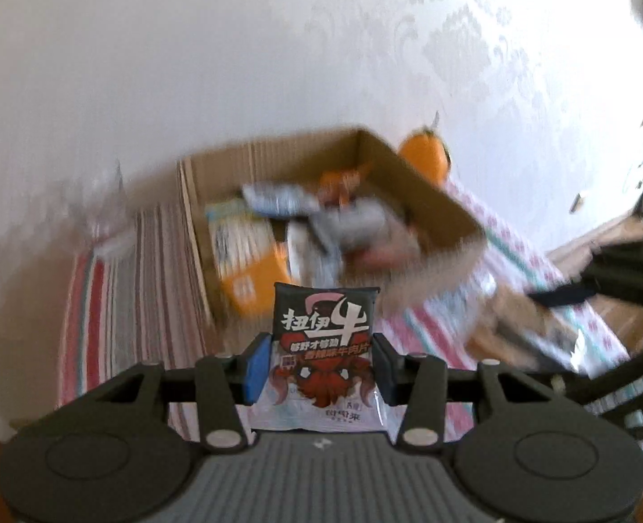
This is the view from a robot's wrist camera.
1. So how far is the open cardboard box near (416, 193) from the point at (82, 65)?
approximately 0.419 metres
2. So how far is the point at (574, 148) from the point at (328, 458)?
approximately 1.059 metres
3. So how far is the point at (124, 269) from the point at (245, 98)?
approximately 0.251 metres
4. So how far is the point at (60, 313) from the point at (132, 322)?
approximately 0.304 metres
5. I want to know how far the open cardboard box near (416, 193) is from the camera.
approximately 0.365 metres
